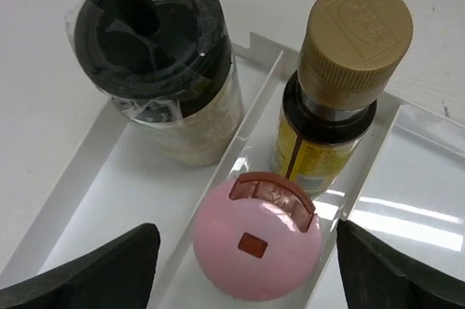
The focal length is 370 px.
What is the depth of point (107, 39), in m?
0.141
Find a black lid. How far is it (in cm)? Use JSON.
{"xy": [182, 62], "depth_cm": 13.9}
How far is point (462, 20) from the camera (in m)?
0.266
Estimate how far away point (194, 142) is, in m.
0.196
